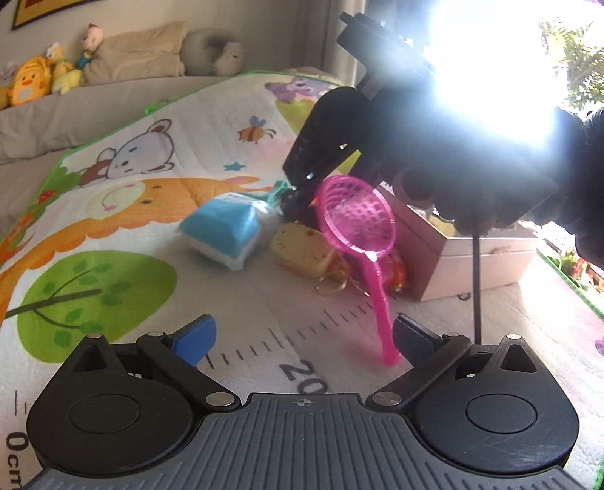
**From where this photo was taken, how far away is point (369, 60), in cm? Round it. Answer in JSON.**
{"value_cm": 16}

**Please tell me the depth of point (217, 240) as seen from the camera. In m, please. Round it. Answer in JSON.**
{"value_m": 0.24}

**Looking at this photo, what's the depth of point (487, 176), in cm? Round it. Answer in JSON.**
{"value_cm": 14}

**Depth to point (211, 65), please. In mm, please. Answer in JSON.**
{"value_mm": 1023}

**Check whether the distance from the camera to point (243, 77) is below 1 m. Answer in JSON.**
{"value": true}

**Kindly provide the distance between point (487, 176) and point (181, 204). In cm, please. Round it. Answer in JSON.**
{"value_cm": 34}

